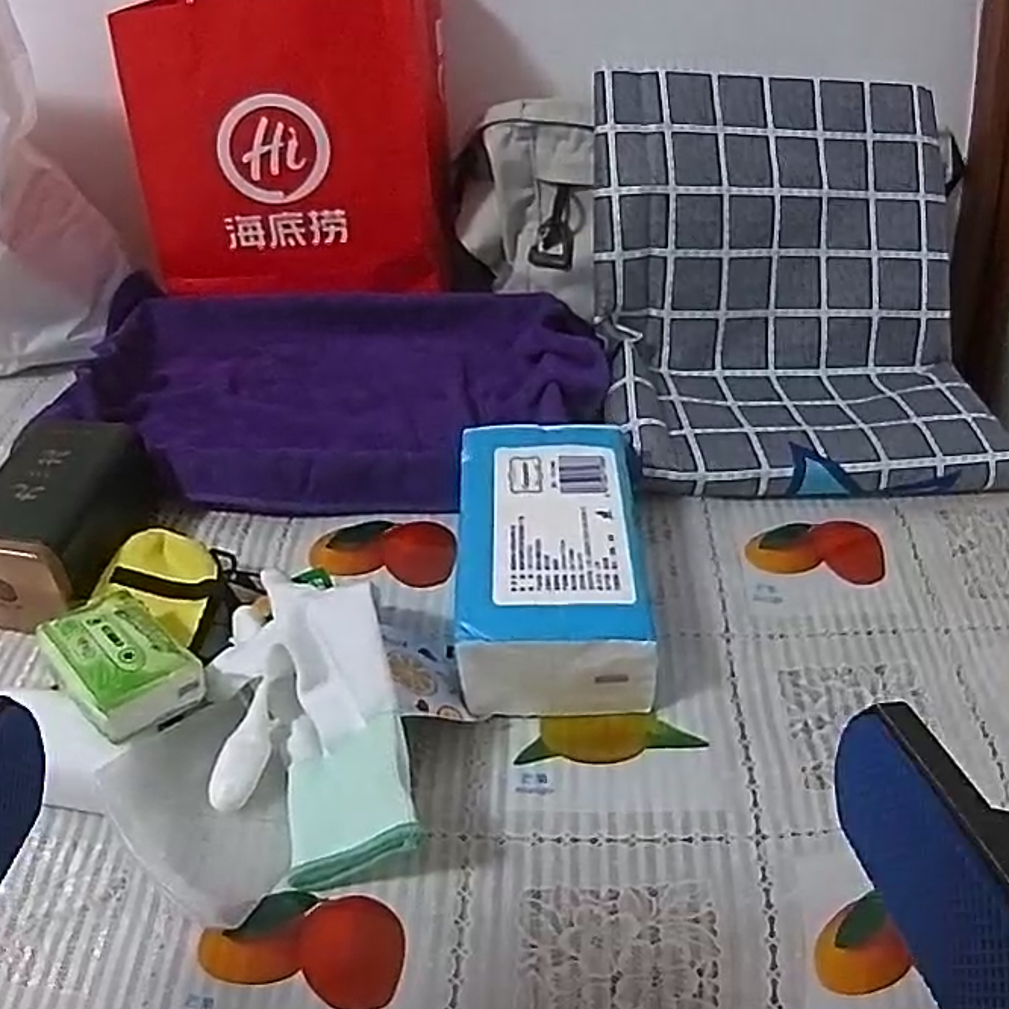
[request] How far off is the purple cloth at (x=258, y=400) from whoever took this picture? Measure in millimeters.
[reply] Roughly 655 mm from the viewpoint.
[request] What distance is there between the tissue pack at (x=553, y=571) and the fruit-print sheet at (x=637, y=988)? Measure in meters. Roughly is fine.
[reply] That's roughly 0.19 m.
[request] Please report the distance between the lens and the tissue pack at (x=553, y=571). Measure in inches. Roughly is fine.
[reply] Close to 17 in.
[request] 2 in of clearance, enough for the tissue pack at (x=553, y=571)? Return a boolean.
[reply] False
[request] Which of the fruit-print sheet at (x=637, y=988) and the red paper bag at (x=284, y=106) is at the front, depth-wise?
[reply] That's the fruit-print sheet.
